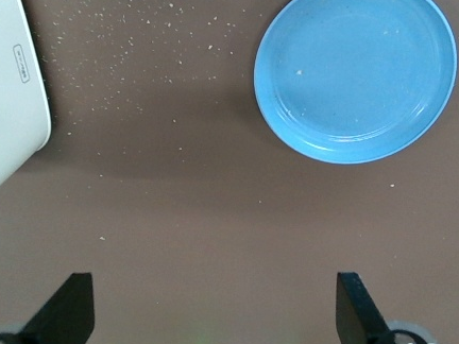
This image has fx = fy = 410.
Operator: Find the gripper displacement, left-right and up-down in the camera view, that aligns it with the blue plate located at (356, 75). No need to be exact.
Robot: Right: 13 centimetres, up: 9 centimetres.
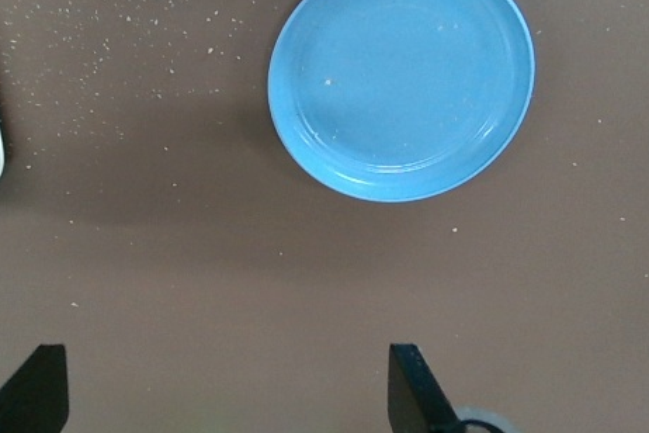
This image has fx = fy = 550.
Operator: Find the gripper displacement, left-right and up-down in the camera view, that aligns it with the blue plate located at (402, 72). No need to be exact.
Robot: Right: 12 centimetres, up: 10 centimetres.
